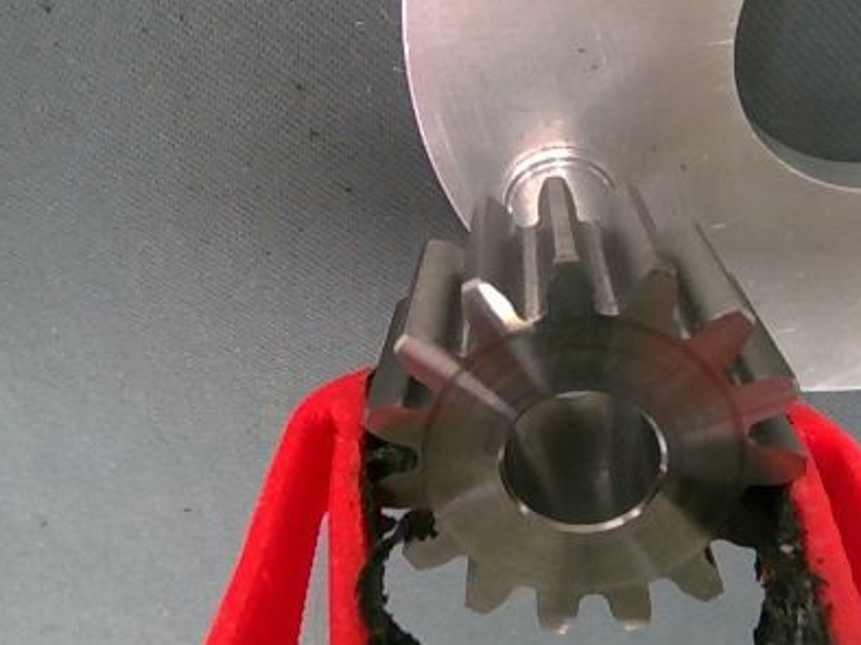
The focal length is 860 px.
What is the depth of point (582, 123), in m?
0.12
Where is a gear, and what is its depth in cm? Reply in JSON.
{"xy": [582, 388], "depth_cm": 7.6}
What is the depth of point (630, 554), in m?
0.08
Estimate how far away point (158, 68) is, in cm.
12.5
